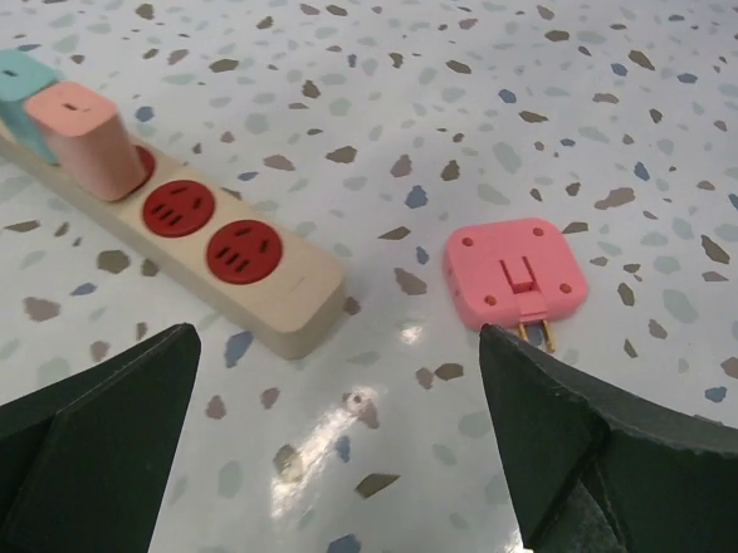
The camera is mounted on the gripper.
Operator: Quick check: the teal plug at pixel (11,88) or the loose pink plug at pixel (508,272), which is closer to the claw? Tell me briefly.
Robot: The answer is the loose pink plug.
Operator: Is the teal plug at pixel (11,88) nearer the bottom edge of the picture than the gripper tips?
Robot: No.
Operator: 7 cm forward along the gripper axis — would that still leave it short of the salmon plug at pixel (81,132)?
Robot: Yes.
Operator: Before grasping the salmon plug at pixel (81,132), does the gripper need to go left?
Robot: Yes.
